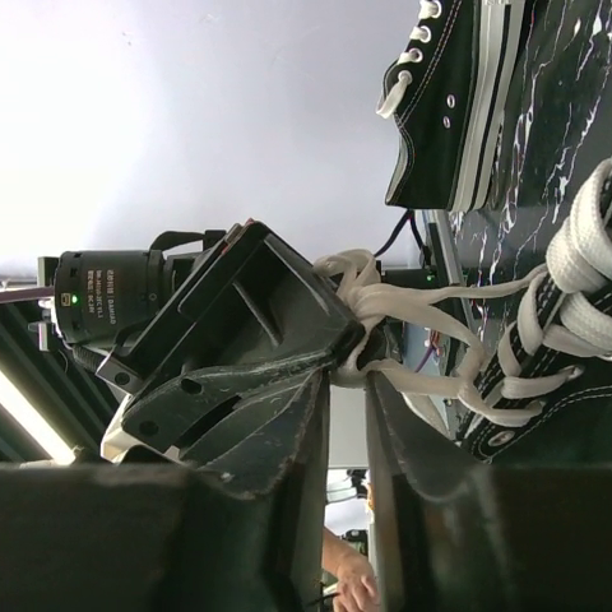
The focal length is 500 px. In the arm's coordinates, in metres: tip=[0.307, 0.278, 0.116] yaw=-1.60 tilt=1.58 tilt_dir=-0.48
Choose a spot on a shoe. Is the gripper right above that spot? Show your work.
Shoe: at (445, 86)
Where the gripper would land: (480, 377)
Gap right in the image ≈ 0.081 m, ignoring height (the point only appears left of the landing spot because of the viewpoint)
Gap up in the image ≈ 0.238 m
Image right, in the arm's axes = (cos(yaw), sin(yaw)) = (cos(-1.60), sin(-1.60)) = (-0.029, -1.000)
Image up, in the arm's axes = (-sin(yaw), cos(yaw)) = (1.000, -0.029)
Move = gap right · image right + gap up · image up = 0.081 · (-0.029, -1.000) + 0.238 · (1.000, -0.029) = (0.236, -0.088) m
New position = tip + move = (0.307, 0.278) + (0.236, -0.088) = (0.543, 0.190) m
Length of the move = √(0.236² + (-0.088)²) = 0.252 m
Lined up (within 0.02 m)? 0.252 ≥ 0.02, so no
